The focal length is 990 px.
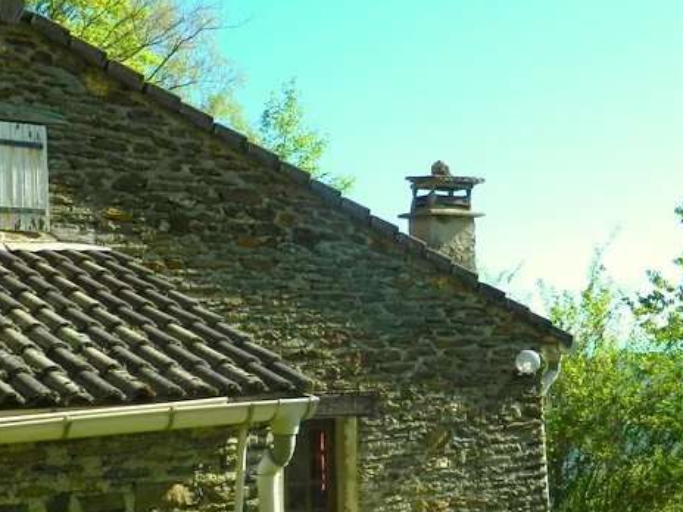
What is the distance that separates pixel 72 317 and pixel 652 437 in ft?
36.0

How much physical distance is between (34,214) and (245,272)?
6.35 feet

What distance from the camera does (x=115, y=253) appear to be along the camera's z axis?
26.6 ft

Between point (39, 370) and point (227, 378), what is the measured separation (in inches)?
46.4

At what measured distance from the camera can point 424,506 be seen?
9.54m

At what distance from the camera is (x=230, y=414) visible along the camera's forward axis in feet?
19.6

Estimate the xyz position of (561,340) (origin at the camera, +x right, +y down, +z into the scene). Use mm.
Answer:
(2300, 894, 10472)

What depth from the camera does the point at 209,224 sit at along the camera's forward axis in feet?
28.5

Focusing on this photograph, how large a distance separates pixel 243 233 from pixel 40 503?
383cm

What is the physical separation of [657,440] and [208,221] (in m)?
9.27

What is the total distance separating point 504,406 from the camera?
1023 cm

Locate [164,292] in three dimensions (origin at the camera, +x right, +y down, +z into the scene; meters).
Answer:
(-1.39, 0.28, 7.65)

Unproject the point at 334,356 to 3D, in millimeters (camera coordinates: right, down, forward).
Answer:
(-68, 946, 9222)

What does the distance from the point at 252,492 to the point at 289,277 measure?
8.71 feet

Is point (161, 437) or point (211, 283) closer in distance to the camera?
point (161, 437)

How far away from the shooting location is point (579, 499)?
14.9 m

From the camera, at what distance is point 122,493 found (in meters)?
5.77

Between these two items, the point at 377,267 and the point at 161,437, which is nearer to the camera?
the point at 161,437

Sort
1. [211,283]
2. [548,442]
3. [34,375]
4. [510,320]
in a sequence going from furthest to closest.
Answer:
[548,442], [510,320], [211,283], [34,375]

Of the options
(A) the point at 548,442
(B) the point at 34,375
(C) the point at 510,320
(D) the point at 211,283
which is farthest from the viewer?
(A) the point at 548,442

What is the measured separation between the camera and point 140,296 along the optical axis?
734 centimetres

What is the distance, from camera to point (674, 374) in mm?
15144
